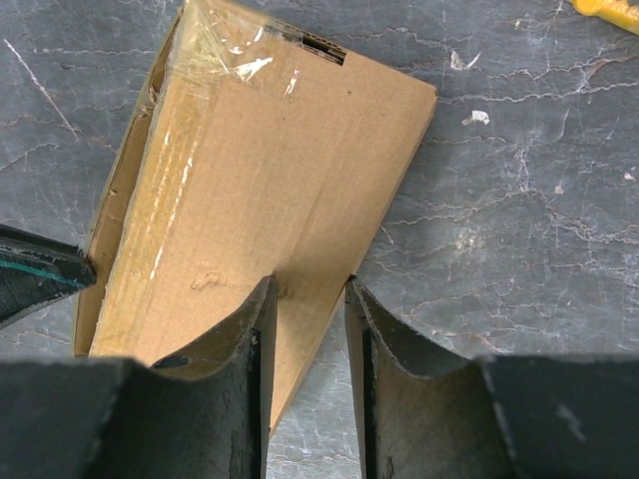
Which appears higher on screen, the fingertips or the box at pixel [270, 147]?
the box at pixel [270, 147]
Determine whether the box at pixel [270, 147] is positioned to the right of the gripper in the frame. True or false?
false
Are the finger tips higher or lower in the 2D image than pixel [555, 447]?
higher
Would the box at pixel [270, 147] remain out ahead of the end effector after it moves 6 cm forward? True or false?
false
